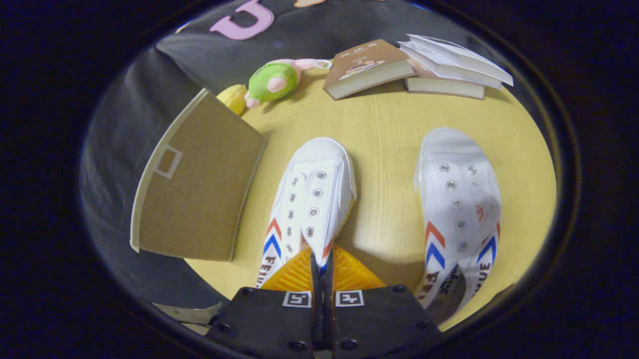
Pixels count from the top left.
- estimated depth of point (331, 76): 25.8cm
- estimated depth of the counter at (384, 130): 20.7cm
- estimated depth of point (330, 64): 28.5cm
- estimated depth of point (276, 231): 15.3cm
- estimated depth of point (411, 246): 14.2cm
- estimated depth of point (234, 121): 22.9cm
